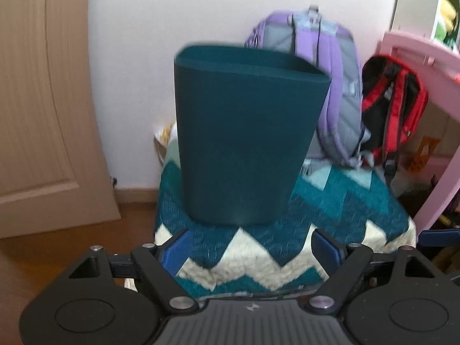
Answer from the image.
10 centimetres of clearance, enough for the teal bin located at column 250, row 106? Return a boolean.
False

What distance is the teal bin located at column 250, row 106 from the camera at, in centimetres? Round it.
27 centimetres

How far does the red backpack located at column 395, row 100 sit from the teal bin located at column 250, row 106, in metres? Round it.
0.52 metres

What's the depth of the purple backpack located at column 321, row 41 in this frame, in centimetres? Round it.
53 centimetres

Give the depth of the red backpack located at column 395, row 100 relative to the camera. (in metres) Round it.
0.56 metres

